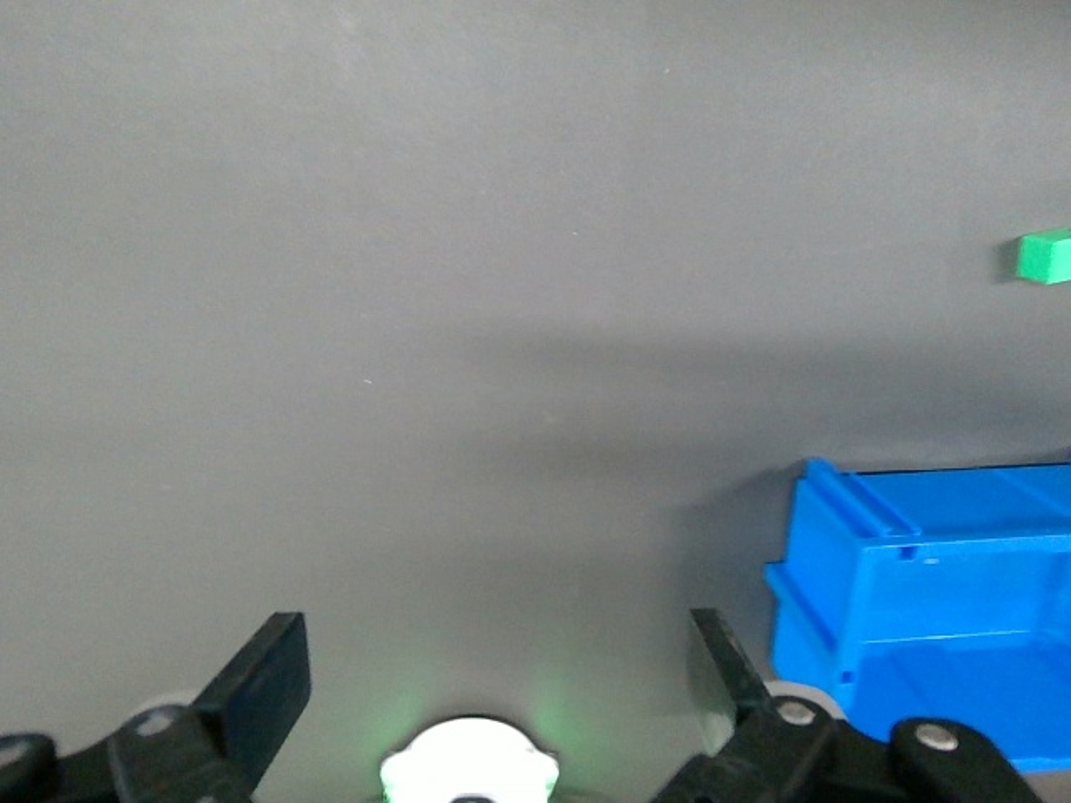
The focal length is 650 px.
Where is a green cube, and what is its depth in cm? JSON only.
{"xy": [1045, 256], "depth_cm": 53.2}
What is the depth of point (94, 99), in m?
0.46
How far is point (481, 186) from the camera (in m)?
0.50
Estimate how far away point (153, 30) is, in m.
0.45
